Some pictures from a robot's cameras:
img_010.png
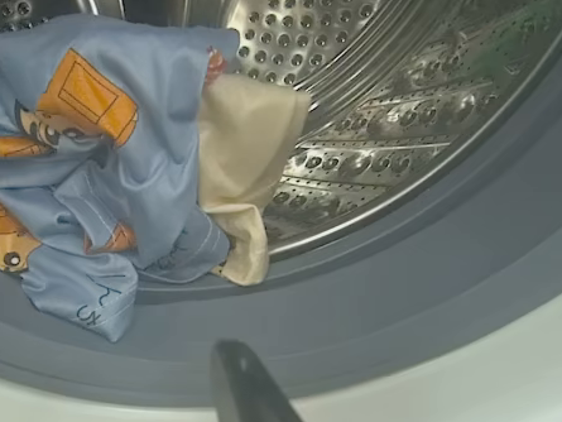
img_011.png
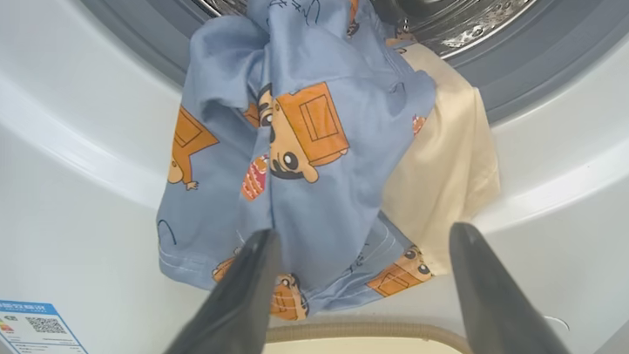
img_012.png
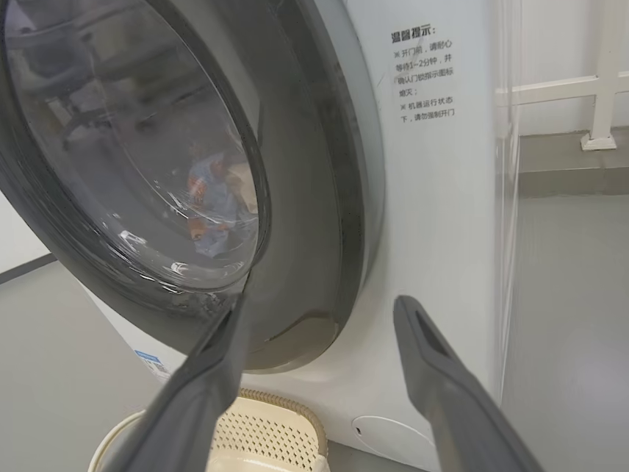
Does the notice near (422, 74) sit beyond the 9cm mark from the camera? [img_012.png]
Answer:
Yes.
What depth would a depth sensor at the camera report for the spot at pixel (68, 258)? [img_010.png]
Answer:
23.7cm.
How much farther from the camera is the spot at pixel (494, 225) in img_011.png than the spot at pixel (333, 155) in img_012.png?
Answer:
8.6cm.
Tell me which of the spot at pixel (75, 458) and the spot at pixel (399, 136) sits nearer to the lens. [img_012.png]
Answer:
The spot at pixel (399, 136).
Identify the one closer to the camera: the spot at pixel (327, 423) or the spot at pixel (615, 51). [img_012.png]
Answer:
The spot at pixel (327, 423).
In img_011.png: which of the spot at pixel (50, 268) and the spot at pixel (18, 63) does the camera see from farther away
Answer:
The spot at pixel (50, 268).
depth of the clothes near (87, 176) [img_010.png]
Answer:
23.6cm.
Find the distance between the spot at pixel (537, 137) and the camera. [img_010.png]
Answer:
24.7cm.
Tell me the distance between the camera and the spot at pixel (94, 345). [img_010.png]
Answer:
22.5cm.
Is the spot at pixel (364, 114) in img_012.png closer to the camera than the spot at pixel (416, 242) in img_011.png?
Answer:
Yes.
